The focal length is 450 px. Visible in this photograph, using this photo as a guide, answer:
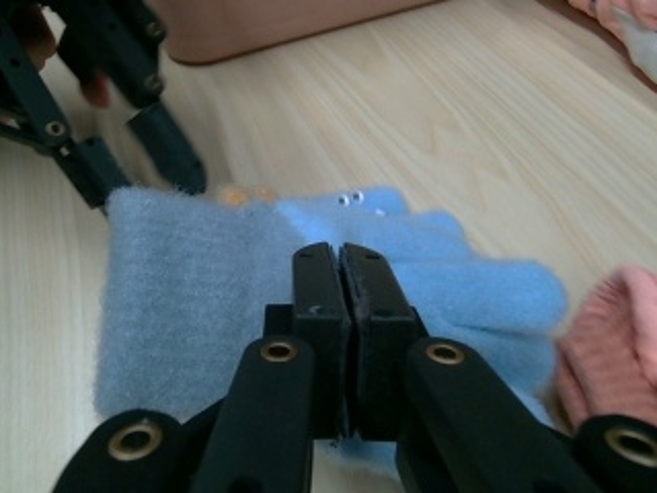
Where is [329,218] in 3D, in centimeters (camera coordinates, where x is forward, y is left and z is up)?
(16.1, 0.0, 1.0)

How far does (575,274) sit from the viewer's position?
19.0cm

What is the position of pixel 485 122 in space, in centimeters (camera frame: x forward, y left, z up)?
(24.3, -8.2, 6.6)

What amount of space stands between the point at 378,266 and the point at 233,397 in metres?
0.046

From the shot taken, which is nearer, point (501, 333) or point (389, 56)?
point (501, 333)

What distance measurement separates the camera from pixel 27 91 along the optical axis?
0.466 ft

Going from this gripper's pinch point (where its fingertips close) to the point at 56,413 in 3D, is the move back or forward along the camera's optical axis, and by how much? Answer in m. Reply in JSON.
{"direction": "forward", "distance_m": 0.041}

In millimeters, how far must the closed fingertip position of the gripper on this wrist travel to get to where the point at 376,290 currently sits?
30

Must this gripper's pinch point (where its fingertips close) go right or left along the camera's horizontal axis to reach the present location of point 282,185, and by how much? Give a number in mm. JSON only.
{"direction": "left", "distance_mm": 22}

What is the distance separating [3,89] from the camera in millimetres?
144

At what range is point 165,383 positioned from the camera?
0.332 feet

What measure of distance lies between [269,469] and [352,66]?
0.263m

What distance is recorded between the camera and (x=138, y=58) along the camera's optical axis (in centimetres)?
17.2

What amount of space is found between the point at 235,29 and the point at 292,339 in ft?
0.807

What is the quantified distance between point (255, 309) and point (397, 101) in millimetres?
175

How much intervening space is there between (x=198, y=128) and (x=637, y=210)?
0.218 m

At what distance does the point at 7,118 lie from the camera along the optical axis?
0.145 meters

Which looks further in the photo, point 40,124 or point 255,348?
point 40,124

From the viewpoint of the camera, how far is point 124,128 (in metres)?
0.244

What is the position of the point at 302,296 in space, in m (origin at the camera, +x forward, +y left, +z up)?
(0.083, 0.005, -0.009)

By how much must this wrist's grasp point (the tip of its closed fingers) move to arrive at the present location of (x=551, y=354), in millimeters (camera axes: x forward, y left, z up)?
(18, -63, -24)

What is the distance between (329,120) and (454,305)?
15.1 cm

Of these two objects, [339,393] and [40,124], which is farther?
[40,124]

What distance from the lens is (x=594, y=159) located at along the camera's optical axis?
22.8 cm

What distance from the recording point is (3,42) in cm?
13.7

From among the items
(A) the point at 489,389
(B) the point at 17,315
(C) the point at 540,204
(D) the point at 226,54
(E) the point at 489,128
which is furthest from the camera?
(D) the point at 226,54

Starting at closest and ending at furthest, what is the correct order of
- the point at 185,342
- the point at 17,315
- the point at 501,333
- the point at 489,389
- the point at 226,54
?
the point at 489,389 → the point at 185,342 → the point at 501,333 → the point at 17,315 → the point at 226,54
